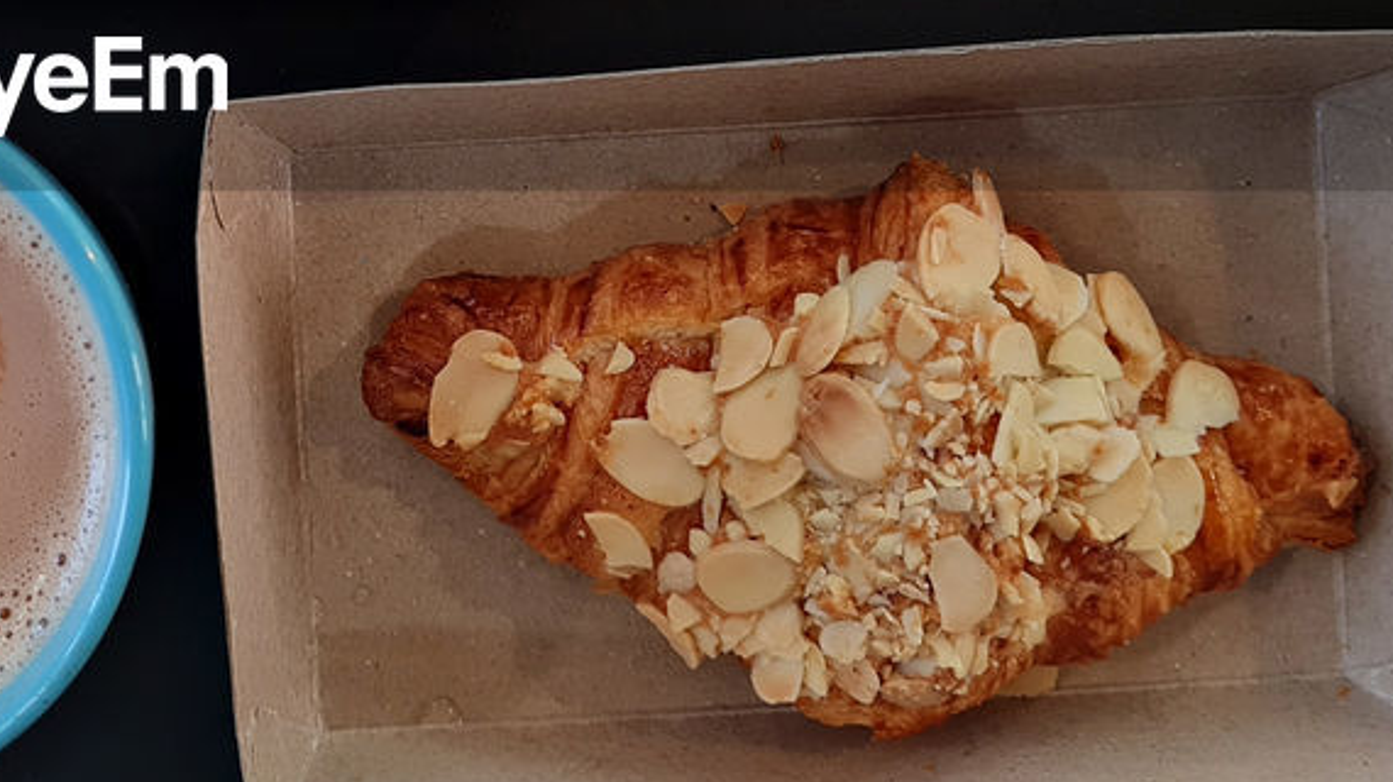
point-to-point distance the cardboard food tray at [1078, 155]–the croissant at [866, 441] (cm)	6.3
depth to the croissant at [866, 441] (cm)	37.8
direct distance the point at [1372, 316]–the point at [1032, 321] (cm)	5.9
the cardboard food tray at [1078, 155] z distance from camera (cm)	41.1
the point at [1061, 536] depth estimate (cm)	38.5
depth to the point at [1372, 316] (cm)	40.6
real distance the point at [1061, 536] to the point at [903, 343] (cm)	3.6
